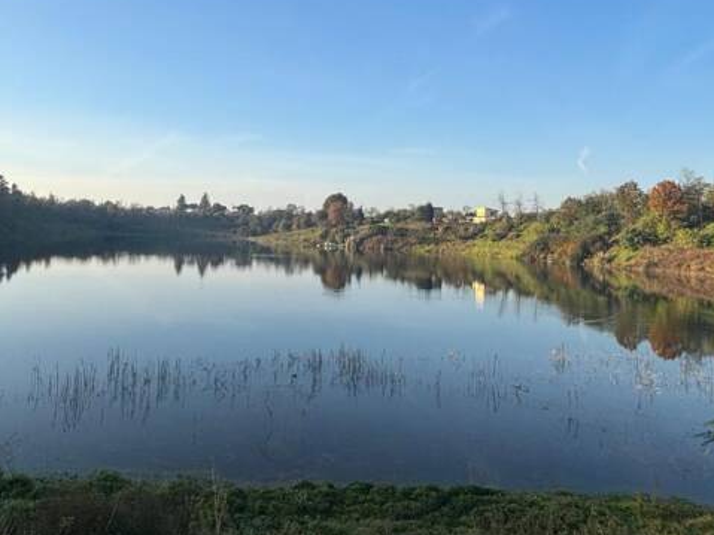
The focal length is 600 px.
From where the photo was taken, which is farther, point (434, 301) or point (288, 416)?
point (434, 301)

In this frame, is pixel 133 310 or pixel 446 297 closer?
pixel 133 310

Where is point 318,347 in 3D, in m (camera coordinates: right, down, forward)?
(-1.81, 2.96, 24.19)

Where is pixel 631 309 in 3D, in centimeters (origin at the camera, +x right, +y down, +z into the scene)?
(1564, 201, 4013)

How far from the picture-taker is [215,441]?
13.8 meters

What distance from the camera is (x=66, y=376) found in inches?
673

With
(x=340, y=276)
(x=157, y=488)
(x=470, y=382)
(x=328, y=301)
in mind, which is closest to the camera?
(x=157, y=488)

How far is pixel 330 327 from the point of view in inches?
1171

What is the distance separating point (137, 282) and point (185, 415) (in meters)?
31.0

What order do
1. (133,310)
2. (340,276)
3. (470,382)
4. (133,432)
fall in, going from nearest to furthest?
(133,432) < (470,382) < (133,310) < (340,276)

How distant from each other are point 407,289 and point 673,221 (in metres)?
42.5

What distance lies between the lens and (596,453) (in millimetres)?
15614

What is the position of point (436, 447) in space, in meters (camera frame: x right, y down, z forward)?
(1.55, 3.94, 14.85)

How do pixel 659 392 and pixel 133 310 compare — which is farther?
pixel 133 310

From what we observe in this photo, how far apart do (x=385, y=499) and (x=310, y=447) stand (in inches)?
127

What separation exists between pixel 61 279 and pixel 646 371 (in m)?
36.0

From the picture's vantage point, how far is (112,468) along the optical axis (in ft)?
38.6

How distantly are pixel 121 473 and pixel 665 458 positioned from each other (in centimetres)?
1200

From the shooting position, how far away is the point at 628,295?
156ft

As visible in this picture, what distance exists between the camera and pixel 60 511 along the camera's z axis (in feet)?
25.1

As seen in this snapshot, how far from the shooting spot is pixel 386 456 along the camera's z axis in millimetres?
13967

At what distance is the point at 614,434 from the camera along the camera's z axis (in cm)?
1703

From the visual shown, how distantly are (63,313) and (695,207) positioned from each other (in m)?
73.4
